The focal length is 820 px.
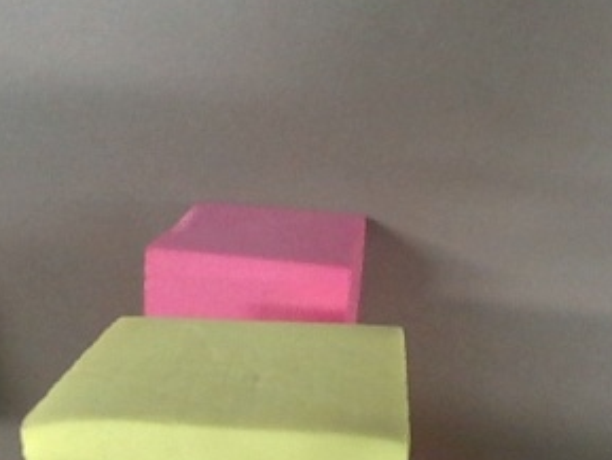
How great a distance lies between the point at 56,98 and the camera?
285 millimetres

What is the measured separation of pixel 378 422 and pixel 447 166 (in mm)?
157

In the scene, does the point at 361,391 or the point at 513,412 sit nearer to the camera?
the point at 361,391

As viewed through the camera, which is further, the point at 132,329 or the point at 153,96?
the point at 153,96

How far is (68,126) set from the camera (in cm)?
28.8

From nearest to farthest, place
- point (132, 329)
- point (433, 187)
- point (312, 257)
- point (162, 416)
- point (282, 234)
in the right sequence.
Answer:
point (162, 416), point (132, 329), point (312, 257), point (282, 234), point (433, 187)

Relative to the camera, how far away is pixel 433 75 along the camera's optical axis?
26.9 centimetres

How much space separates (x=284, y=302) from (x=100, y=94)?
0.11 metres

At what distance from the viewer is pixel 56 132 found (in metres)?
0.29

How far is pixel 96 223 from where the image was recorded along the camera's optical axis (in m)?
0.30

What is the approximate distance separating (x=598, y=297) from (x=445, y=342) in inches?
2.10

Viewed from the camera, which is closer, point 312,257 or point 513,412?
point 312,257

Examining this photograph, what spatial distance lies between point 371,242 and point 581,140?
0.250ft

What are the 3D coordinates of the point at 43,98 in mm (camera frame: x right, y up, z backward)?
(-93, 47, -286)

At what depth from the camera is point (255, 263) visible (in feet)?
0.75

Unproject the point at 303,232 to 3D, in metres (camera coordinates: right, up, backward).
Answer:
(-0.001, -0.001, -0.260)

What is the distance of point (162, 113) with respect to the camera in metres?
0.28

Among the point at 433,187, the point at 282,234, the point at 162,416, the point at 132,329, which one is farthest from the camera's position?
the point at 433,187

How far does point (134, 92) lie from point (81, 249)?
6.2 centimetres

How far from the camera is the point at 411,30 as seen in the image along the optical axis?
0.27 meters

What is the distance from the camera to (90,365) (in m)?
0.15

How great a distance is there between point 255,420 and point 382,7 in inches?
6.77

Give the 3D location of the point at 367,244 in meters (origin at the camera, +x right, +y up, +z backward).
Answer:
(0.021, -0.005, -0.286)
